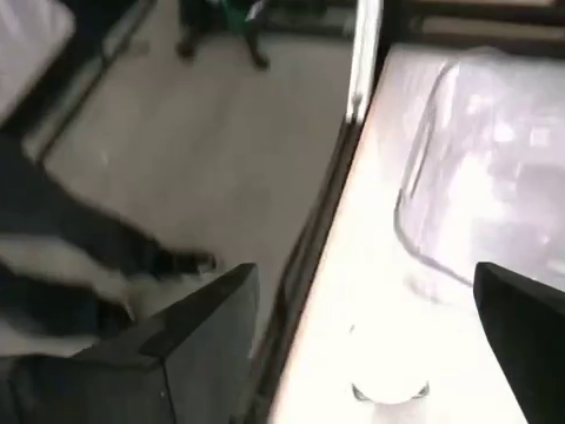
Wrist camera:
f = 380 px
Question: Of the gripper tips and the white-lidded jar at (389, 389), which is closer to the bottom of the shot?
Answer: the white-lidded jar at (389, 389)

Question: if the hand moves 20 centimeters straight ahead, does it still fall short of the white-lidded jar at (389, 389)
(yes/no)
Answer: no

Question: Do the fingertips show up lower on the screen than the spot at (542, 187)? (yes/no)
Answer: yes

